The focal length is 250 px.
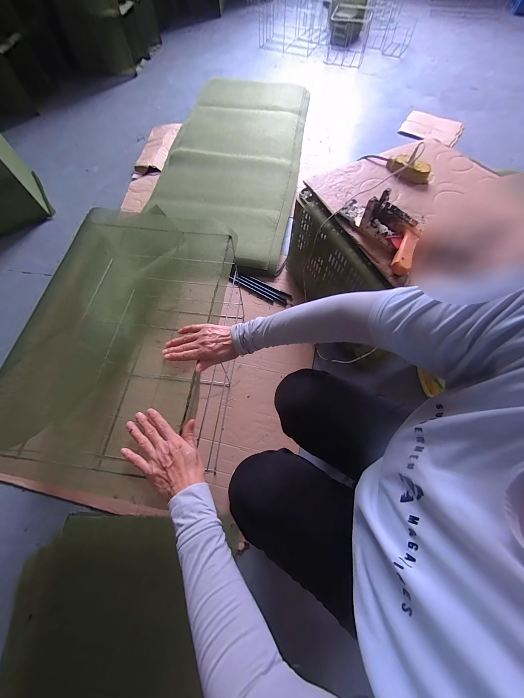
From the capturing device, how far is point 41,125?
1.516 meters

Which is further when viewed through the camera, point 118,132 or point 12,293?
point 118,132

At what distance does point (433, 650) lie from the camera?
0.169 m

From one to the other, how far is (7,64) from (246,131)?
4.591 ft

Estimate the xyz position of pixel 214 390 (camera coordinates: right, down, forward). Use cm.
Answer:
(-16.7, 15.0, 86.2)

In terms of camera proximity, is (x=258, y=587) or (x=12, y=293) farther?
(x=12, y=293)

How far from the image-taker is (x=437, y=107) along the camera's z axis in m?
1.566

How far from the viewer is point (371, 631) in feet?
0.699

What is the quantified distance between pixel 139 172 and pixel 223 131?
21.20 inches

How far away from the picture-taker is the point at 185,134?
1.483 meters

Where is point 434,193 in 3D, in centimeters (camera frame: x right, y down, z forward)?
(52.3, -46.9, 75.1)

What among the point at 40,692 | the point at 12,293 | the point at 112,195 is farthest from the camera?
the point at 112,195

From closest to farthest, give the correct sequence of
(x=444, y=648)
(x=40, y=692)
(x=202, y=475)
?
(x=444, y=648) → (x=202, y=475) → (x=40, y=692)

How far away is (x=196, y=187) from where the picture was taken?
1.253 metres

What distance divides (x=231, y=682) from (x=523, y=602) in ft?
0.854

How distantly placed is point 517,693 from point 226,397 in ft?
2.539

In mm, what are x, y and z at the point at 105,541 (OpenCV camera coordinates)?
(-496, 613, 769)

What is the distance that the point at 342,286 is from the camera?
2.578 feet

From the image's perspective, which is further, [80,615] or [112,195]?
[112,195]

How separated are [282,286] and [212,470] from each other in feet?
2.410

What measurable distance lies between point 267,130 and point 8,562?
2.165 m

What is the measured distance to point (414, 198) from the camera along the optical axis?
74.3cm

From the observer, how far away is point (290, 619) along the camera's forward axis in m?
0.694
